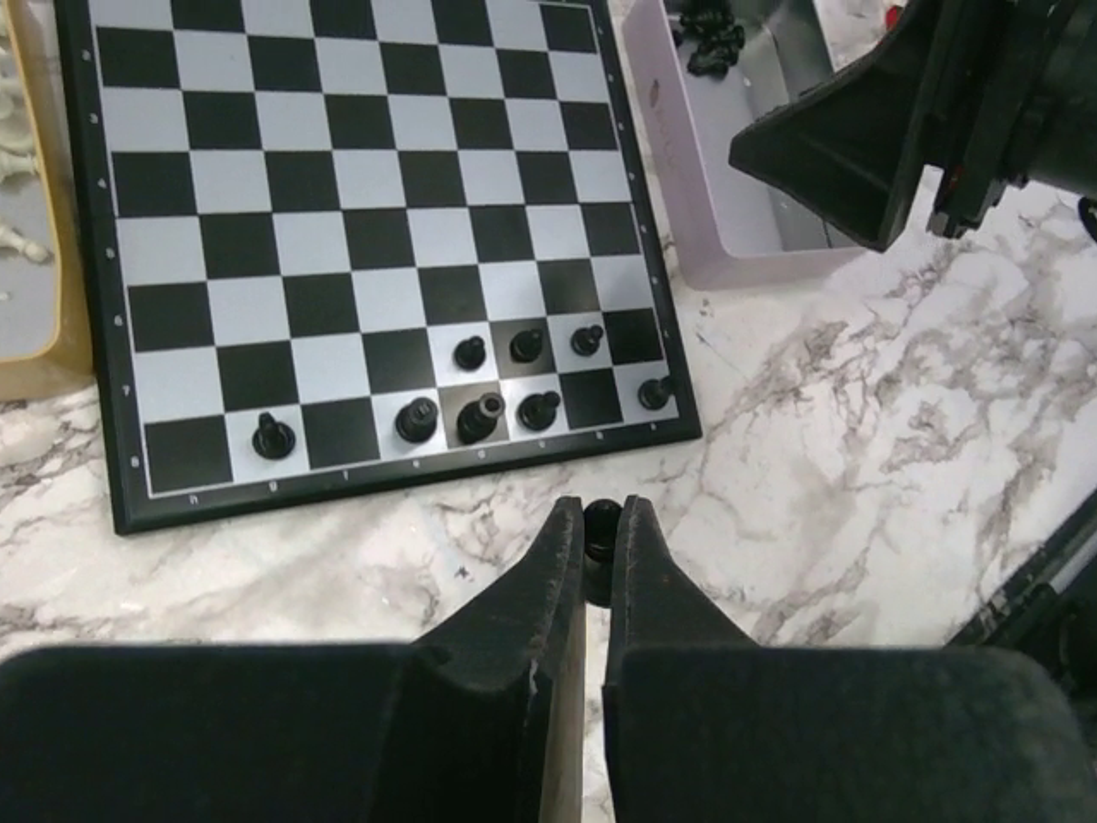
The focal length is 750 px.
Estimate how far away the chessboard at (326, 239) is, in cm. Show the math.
Physical size ≈ 27.8 cm
Endpoints: (88, 267), (648, 202)
Size in the image = √((648 - 88)² + (267 - 202)²) = 564 px
Depth = focal length · physical size / size in the image = 750 · 27.8 / 564 = 37.0 cm
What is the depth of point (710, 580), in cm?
42.2
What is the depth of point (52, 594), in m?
0.31
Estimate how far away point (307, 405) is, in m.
0.34
